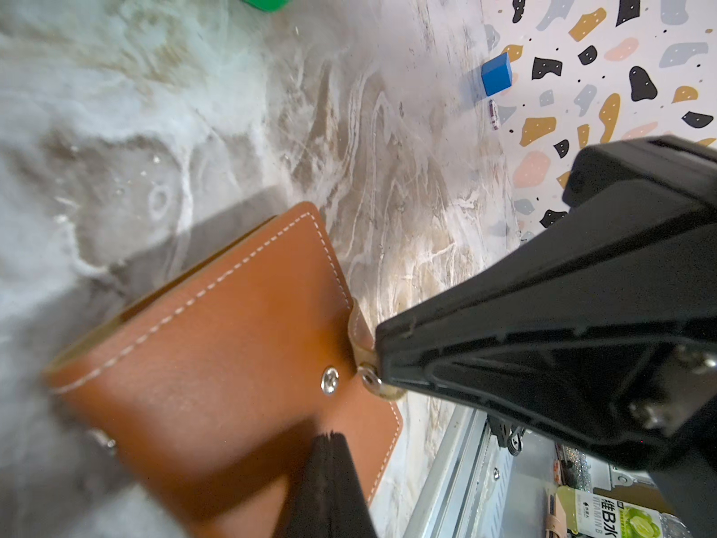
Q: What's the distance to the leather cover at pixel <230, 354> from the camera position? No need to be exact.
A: 3 inches.
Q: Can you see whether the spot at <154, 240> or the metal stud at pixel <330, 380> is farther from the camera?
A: The metal stud at pixel <330, 380>.
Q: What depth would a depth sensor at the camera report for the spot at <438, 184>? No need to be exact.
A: 10 inches.
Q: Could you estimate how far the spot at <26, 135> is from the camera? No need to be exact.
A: 2 inches.
